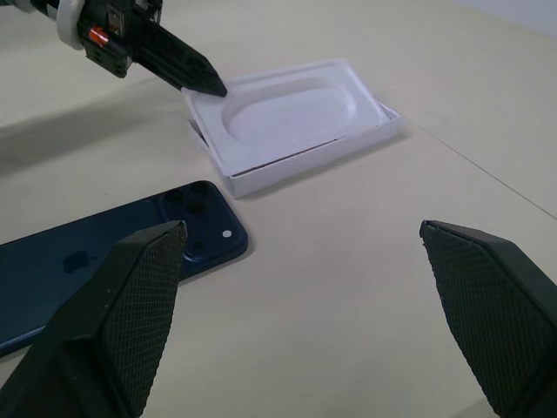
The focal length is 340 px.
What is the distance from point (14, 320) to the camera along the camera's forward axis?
179 millimetres

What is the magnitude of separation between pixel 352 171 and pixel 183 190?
0.412ft

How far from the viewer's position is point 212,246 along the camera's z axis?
21.0 centimetres

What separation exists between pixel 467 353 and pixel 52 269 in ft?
0.700

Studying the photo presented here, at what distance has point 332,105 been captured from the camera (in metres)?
0.309

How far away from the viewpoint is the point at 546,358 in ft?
0.187

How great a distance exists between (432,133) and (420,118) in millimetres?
24

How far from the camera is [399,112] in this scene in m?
0.322

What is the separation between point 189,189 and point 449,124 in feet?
0.775

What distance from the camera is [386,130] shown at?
11.49 inches

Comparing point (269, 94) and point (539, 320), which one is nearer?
point (539, 320)

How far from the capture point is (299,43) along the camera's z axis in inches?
17.77

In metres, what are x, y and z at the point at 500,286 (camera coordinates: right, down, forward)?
(0.045, 0.016, 0.067)

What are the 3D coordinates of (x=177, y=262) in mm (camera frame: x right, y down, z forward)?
(-26, 15, 95)

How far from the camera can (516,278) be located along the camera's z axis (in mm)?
65

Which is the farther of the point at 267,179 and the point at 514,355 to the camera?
the point at 267,179

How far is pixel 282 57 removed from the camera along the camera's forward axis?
42.5cm

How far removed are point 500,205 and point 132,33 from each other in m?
0.291

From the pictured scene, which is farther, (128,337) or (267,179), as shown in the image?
(267,179)

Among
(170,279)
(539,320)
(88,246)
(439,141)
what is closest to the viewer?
(539,320)

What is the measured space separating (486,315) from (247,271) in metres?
0.145

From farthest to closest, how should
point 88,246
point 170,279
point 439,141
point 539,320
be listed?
point 439,141, point 88,246, point 170,279, point 539,320

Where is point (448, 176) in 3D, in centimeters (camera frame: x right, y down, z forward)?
(13.3, -2.5, 26.0)
